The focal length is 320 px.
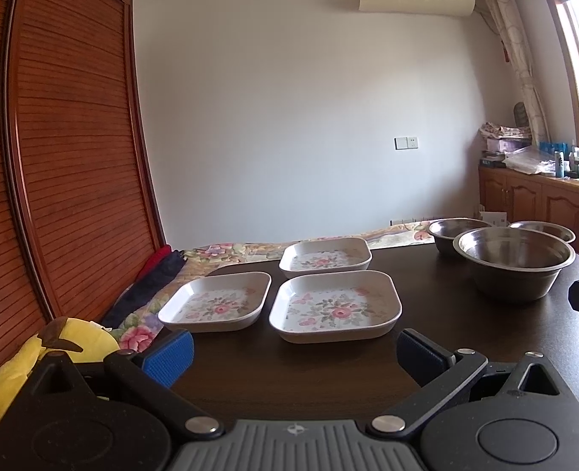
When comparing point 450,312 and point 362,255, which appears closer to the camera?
point 450,312

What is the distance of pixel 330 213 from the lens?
2208mm

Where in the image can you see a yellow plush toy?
(12,382)

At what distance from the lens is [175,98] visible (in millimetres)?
2080

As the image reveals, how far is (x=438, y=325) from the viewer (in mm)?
298

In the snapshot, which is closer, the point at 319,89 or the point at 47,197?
the point at 47,197

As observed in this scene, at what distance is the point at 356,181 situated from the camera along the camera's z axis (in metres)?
2.138

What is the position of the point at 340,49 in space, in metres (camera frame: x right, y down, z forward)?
(0.338, -1.298, 1.911)

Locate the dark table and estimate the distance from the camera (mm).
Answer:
[294, 372], 270 mm

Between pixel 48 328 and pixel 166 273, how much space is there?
2.174 feet

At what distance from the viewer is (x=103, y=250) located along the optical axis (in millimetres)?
932

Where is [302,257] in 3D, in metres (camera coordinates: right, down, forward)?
(0.022, 0.039, 0.564)

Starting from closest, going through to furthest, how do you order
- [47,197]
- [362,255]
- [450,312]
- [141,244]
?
[450,312]
[362,255]
[47,197]
[141,244]

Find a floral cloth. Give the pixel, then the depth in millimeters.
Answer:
(226, 251), 1456 millimeters

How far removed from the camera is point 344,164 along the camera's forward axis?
211.7 centimetres

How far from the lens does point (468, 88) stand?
73.72 inches

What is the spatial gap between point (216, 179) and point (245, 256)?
3.293 ft

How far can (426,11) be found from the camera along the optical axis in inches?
67.72

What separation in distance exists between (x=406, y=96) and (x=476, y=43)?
0.804 metres

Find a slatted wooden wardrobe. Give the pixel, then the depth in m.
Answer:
(60, 155), 0.746 m

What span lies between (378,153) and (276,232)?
2.969 feet
